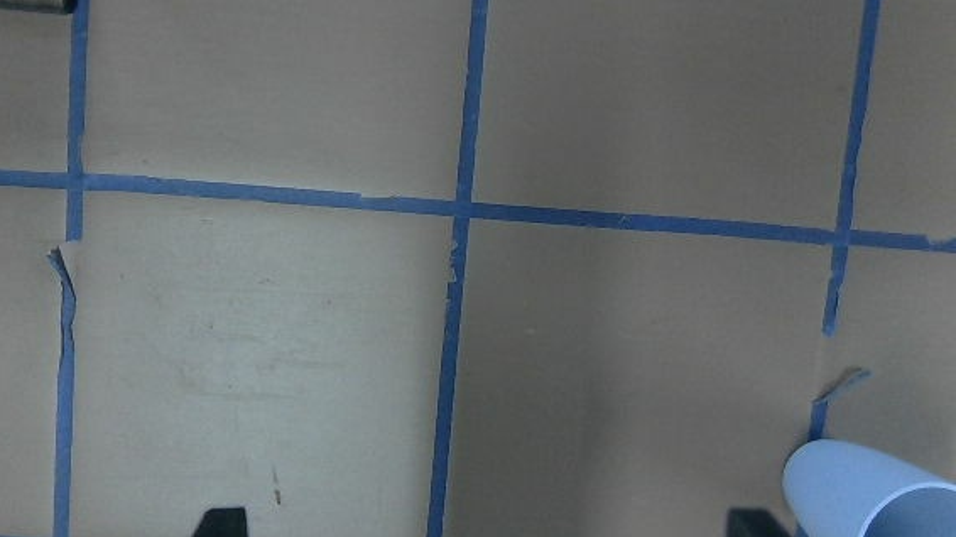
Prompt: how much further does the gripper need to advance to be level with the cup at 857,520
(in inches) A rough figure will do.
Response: About 10 inches, forward only.

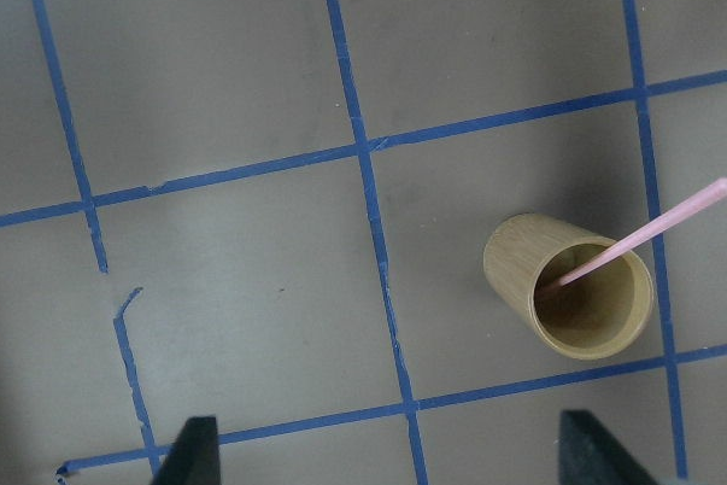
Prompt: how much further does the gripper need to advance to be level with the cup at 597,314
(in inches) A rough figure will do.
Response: About 10 inches, forward only.

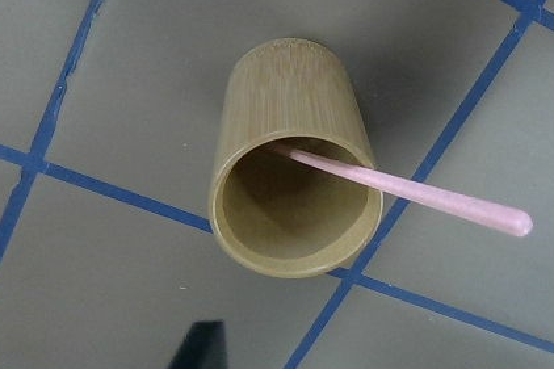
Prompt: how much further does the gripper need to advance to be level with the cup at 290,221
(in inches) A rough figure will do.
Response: About 7 inches, forward only.

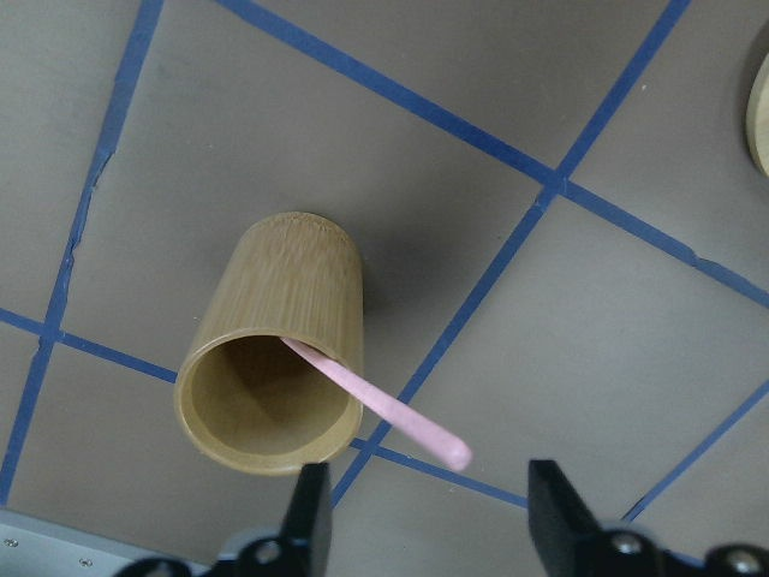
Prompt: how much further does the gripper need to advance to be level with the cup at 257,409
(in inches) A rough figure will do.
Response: About 5 inches, forward only.

